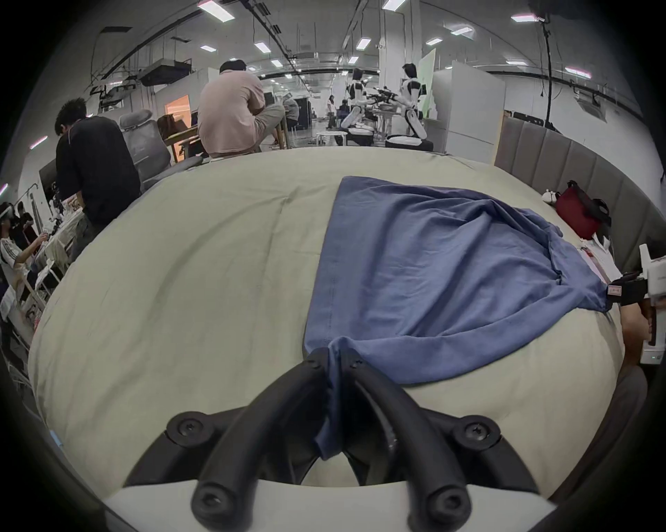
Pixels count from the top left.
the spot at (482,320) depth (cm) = 15.1
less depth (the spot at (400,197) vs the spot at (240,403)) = spot at (240,403)
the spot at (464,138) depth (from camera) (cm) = 218.5
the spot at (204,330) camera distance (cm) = 15.7
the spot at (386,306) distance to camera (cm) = 17.8
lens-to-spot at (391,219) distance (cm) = 28.1
